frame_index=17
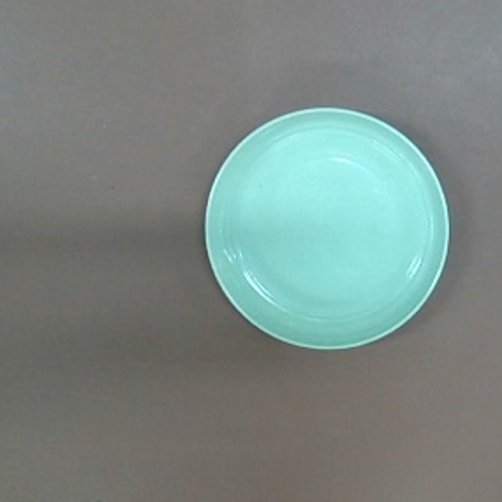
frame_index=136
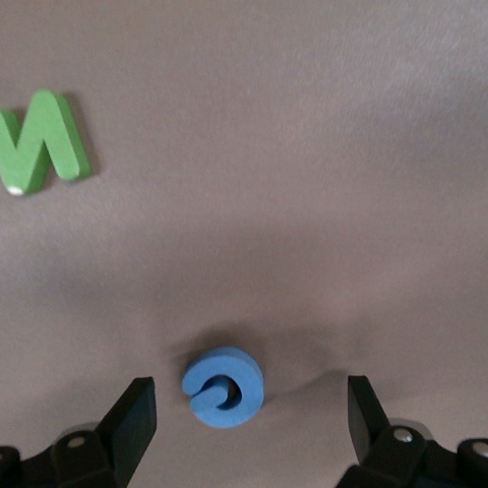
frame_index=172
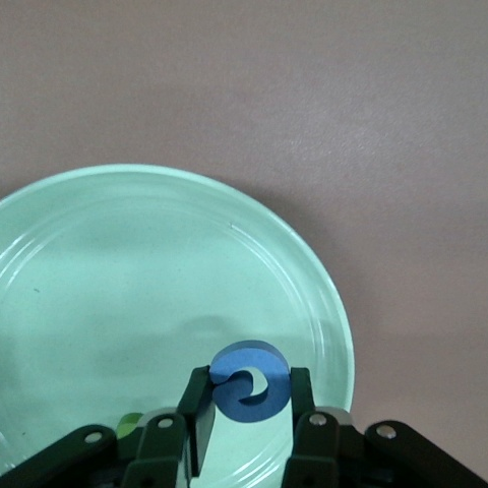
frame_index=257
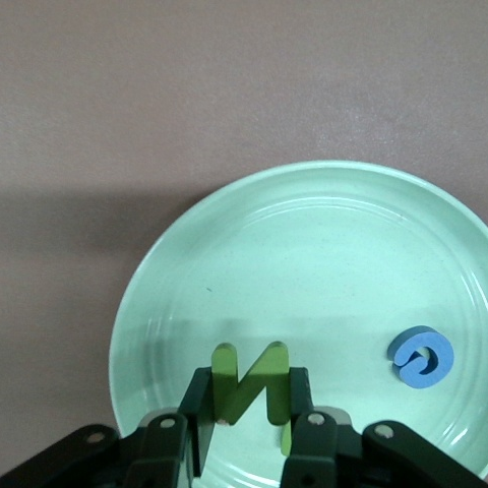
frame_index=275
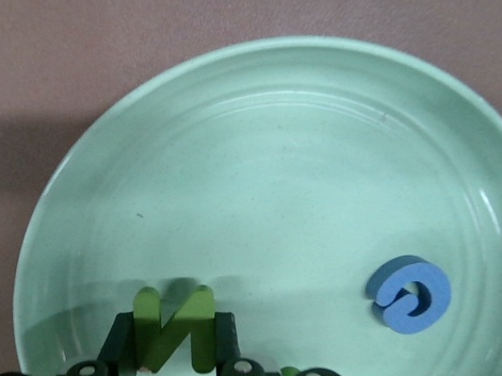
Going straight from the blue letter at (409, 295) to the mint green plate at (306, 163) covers 68 millimeters.
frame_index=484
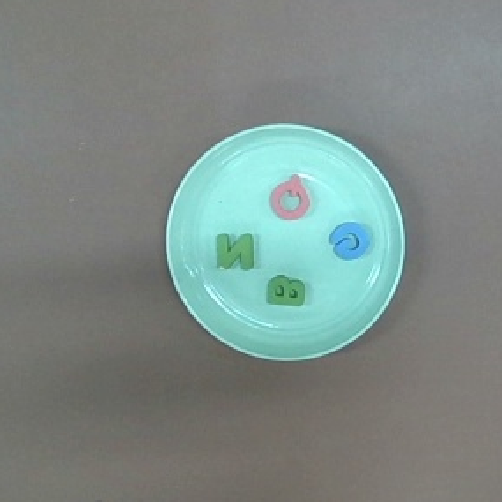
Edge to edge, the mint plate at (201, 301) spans 200 millimeters.
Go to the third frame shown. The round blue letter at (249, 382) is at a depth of 149 millimeters.
